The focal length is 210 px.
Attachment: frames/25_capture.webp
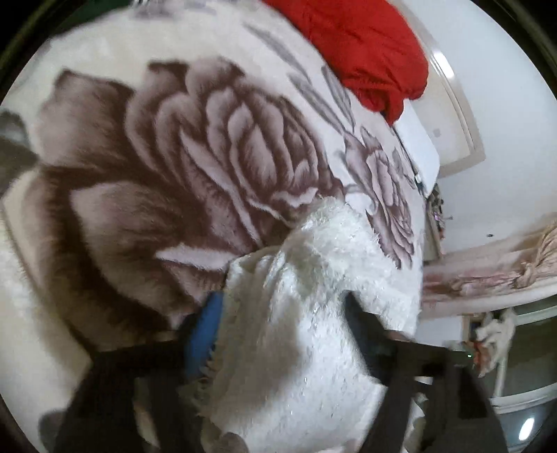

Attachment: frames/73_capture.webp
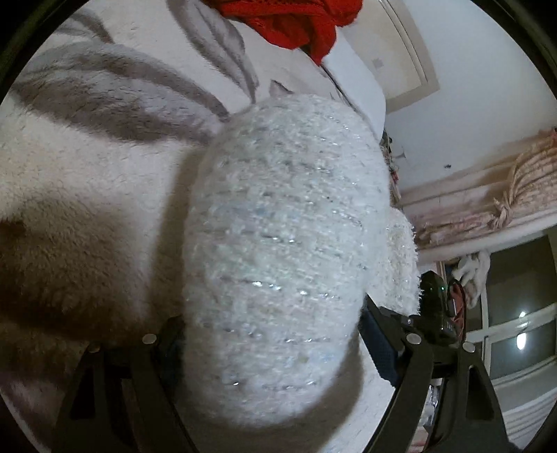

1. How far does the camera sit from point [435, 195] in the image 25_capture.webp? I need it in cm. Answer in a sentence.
Its depth is about 117.5 centimeters.
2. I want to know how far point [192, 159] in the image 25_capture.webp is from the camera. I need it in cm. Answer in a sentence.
It's roughly 18.6 centimeters from the lens.
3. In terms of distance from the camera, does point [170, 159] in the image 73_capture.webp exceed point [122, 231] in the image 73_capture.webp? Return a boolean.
True
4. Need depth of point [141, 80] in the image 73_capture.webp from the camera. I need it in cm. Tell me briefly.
Roughly 9.6 centimeters.
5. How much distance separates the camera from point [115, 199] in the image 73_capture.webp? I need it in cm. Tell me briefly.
About 8.2 centimeters from the camera.
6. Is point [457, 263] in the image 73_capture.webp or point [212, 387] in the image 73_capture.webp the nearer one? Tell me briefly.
Should be point [212, 387] in the image 73_capture.webp.
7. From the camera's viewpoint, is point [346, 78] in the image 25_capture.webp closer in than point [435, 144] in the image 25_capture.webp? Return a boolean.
True
